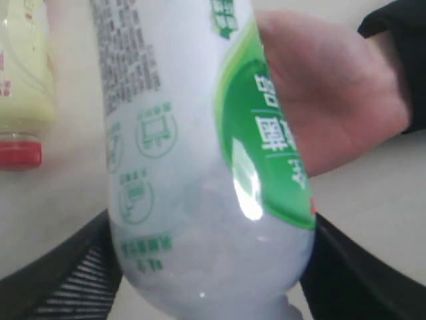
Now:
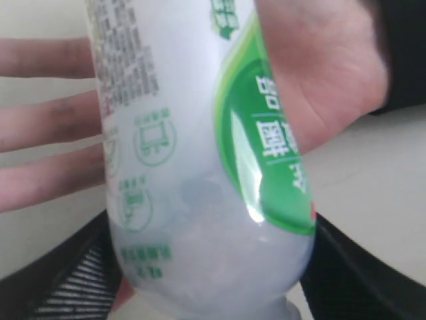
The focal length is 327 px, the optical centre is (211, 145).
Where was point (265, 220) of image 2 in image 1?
moved
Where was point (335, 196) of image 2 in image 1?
[388, 212]
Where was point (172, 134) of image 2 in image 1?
moved
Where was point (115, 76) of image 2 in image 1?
moved
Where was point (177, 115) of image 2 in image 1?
moved
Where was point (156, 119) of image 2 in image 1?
moved
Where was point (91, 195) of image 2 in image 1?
hidden
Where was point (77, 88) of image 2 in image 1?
hidden
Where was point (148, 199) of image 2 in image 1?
moved
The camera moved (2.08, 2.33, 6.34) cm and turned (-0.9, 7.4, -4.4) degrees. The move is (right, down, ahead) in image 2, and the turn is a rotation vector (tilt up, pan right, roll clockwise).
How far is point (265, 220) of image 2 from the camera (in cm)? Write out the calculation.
Match in image 1: it moved, so can't triangulate
Depth by eye ≈ 8.4 cm
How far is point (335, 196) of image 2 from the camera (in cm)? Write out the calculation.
Match in image 1: (388, 212)
Lens distortion: small
Corrected for the turn = (388, 212) rotated by (0.9, -7.4, 4.4) degrees = (331, 214)
Shift in y = 214 − 196 = 18 px
Pixels from centre = 214 − 145 = 69 px
Depth = (focal length × move down − pixels from centre × move ahead) ÷ shift = (327 × 2.33 − 69 × 6.34) ÷ 18 = (761.91 − 437.46) ÷ 18 = 324.45 ÷ 18 = 18.0 cm
